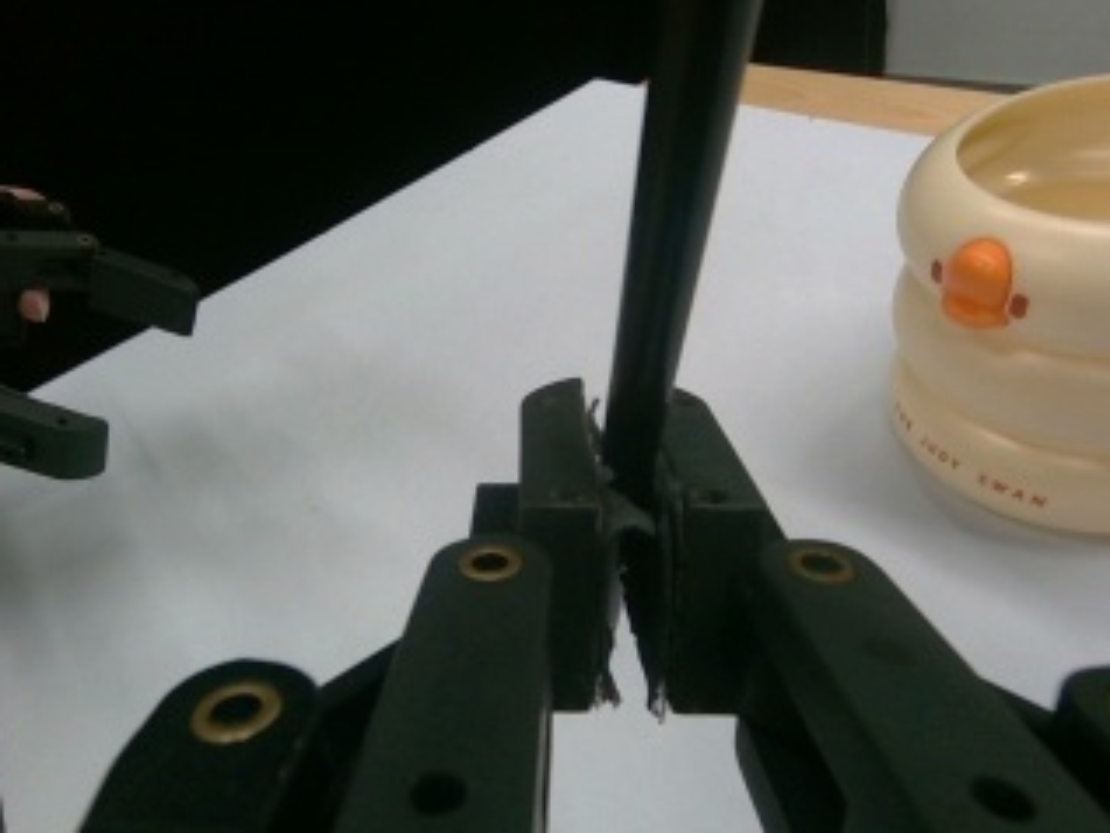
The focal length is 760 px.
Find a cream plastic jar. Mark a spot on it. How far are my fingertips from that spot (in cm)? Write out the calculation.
Where the fingertips would meet: pixel (598, 456), depth ≈ 11.2 cm
Cream plastic jar: pixel (1087, 295), depth ≈ 16.6 cm
Forward = object depth − fingertip depth = 16.6 − 11.2 = 5.4 cm
Right of the fingertips ≈ 11.2 cm
Down from the fingertips ≈ -3.2 cm
Straight-line distance = √(forward² + right² + down²) = √(5.4² + 11.2² + (-3.2)²) = 12.8 cm
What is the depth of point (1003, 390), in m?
0.197
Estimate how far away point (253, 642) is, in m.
0.270
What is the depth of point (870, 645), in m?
0.061
